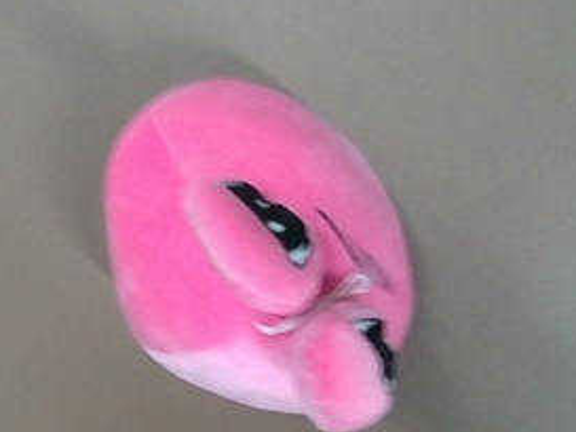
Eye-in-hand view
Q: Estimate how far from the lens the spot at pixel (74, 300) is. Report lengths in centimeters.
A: About 50.0 cm.
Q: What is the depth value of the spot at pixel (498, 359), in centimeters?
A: 49.3 cm from the camera.
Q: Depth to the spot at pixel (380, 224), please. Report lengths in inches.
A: Looks like 15.4 in.
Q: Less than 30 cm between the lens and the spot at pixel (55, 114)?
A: no
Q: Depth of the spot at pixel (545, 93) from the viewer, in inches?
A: About 18.4 in.
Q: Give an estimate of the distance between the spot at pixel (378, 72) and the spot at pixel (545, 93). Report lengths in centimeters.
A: The distance is about 9.0 cm.
